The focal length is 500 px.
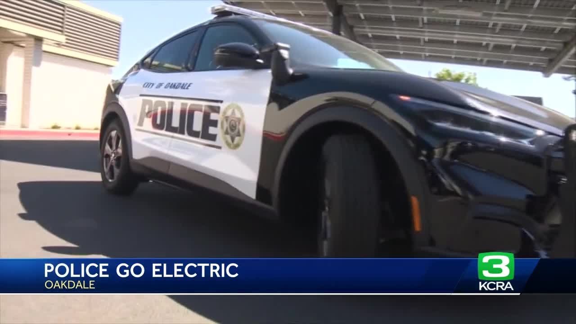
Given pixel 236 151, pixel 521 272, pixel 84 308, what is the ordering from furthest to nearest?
pixel 236 151, pixel 84 308, pixel 521 272

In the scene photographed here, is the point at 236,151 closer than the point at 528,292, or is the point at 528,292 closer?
the point at 528,292

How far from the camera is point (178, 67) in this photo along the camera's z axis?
402 centimetres

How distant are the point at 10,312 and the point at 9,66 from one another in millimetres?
20425

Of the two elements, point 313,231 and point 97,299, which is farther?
point 313,231

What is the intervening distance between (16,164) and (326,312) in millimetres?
6659

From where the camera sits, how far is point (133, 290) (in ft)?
6.32

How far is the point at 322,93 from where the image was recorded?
2.46 m

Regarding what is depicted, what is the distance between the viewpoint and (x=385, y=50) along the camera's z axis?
54.5 ft

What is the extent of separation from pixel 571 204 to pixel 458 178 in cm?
40

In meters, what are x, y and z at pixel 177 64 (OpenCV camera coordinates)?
(-0.89, -0.79, 4.07)

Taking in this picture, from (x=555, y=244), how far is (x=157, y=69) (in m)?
3.48

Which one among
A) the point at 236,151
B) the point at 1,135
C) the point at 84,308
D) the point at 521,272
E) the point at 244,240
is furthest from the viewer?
the point at 1,135

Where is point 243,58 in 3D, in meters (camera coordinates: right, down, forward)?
(-0.25, -0.59, 2.87)

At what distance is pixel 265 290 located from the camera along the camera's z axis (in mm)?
1905

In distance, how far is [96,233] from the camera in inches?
144

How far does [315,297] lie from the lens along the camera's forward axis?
8.14ft

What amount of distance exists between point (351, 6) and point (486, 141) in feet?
37.5

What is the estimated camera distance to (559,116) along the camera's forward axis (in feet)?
8.07

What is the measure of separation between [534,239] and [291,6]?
12205 millimetres

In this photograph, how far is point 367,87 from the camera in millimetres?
2281

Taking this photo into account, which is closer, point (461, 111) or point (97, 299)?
point (461, 111)

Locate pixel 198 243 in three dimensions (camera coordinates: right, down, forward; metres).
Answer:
(-0.61, 0.56, 3.43)
